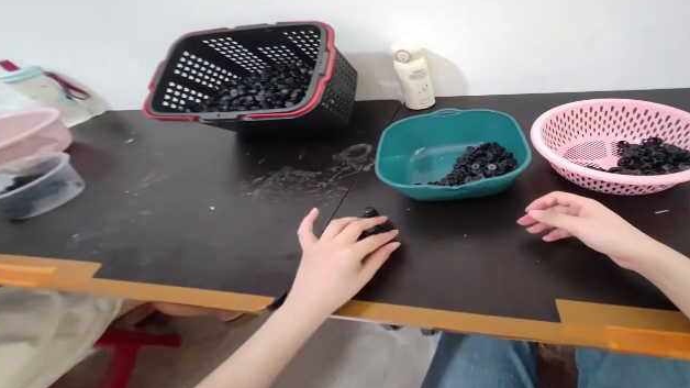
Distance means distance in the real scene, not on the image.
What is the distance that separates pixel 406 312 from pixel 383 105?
1.896 ft

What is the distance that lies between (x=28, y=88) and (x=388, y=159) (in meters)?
1.15

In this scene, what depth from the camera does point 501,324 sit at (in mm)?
364

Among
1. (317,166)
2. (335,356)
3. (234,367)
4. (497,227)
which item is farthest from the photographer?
(335,356)

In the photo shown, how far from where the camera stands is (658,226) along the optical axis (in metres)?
0.36

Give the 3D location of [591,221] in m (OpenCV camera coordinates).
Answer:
(0.246, 0.042, 0.318)

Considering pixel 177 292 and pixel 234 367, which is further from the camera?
pixel 177 292

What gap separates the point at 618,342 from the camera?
308 millimetres

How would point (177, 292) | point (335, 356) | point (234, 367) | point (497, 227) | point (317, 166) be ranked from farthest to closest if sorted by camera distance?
point (335, 356) → point (317, 166) → point (177, 292) → point (497, 227) → point (234, 367)

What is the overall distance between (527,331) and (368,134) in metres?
0.51

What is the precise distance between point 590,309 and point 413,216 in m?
0.25

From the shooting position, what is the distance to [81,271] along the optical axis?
656 mm

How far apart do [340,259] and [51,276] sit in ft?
1.57

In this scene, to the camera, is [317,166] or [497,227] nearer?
[497,227]

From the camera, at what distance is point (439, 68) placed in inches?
26.92

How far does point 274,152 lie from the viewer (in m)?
0.75

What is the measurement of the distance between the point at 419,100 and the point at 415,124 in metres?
0.20

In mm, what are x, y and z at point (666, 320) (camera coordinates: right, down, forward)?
(296, 159, 297)

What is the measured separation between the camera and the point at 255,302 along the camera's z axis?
19.19 inches

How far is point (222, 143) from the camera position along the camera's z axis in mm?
864

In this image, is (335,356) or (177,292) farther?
(335,356)

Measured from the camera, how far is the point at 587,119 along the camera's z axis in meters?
0.48

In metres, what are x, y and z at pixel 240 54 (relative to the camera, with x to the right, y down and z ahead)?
(-0.224, -0.399, 0.768)
